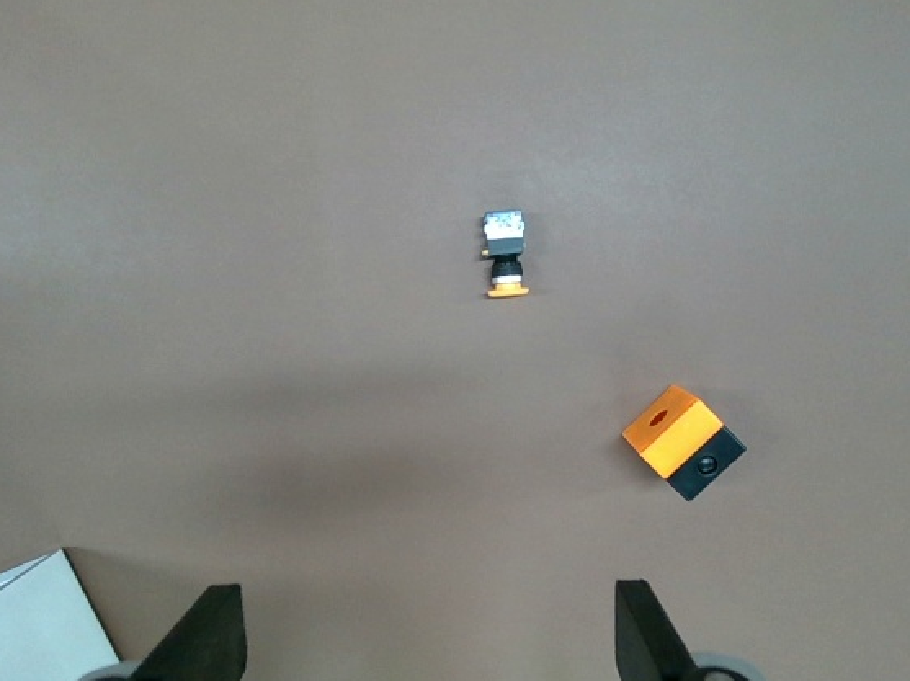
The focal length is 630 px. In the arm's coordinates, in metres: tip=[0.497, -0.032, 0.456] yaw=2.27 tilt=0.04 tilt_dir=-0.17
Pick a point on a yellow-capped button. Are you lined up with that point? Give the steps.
Yellow-capped button: at (507, 257)
Going straight down, the gripper lands at: (468, 359)
Gap right in the image ≈ 0.036 m
Gap up in the image ≈ 0.098 m
Image right, in the arm's axes = (cos(yaw), sin(yaw)) = (cos(2.27), sin(2.27)) = (-0.644, 0.765)
Image up, in the arm's axes = (-sin(yaw), cos(yaw)) = (-0.765, -0.644)
Move = gap right × image right + gap up × image up = 0.036 × (-0.644, 0.765) + 0.098 × (-0.765, -0.644) = (-0.098, -0.036) m
Goal = tip + move = (0.497, -0.032) + (-0.098, -0.036) = (0.399, -0.068) m
Length of the move = √((-0.098)² + (-0.036)²) = 0.104 m
Lined up (within 0.02 m)? 0.104 ≥ 0.02, so no
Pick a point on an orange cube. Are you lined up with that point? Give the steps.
Orange cube: at (685, 441)
Going straight down, the gripper lands at: (468, 359)
Gap right in the image ≈ 0.190 m
Gap up in the image ≈ -0.066 m
Image right, in the arm's axes = (cos(yaw), sin(yaw)) = (cos(2.27), sin(2.27)) = (-0.644, 0.765)
Image up, in the arm's axes = (-sin(yaw), cos(yaw)) = (-0.765, -0.644)
Move = gap right × image right + gap up × image up = 0.190 × (-0.644, 0.765) + (-0.066) × (-0.765, -0.644) = (-0.072, 0.188) m
Goal = tip + move = (0.497, -0.032) + (-0.072, 0.188) = (0.425, 0.156) m
Length of the move = √((-0.072)² + 0.188²) = 0.201 m
Lined up (within 0.02 m)? 0.201 ≥ 0.02, so no
